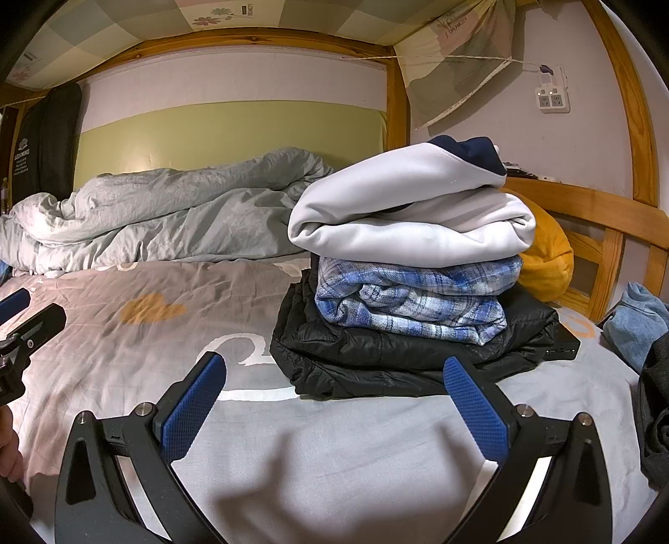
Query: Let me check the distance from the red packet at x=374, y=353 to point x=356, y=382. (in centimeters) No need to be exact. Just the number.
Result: not found
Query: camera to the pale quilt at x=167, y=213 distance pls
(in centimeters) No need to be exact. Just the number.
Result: 59
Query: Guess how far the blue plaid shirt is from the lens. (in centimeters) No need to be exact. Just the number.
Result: 18
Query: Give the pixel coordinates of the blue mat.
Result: not found
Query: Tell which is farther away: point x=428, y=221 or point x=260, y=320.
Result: point x=260, y=320
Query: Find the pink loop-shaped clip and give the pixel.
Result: not in the image
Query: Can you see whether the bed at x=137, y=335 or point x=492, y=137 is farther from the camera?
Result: point x=492, y=137
